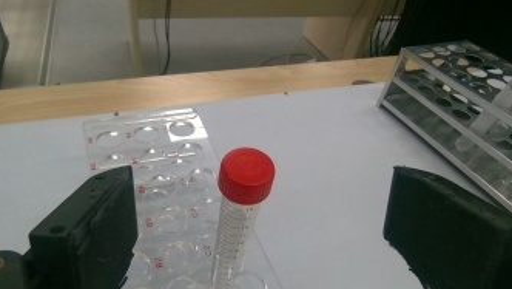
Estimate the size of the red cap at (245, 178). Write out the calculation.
Real size ≈ 2.2 cm
Opposite edges: (241, 202), (251, 149)
Size in the image = √((251 − 241)² + (202 − 149)²) = 54 px
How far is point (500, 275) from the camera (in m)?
0.066
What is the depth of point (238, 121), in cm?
35.9
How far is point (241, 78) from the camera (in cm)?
46.4
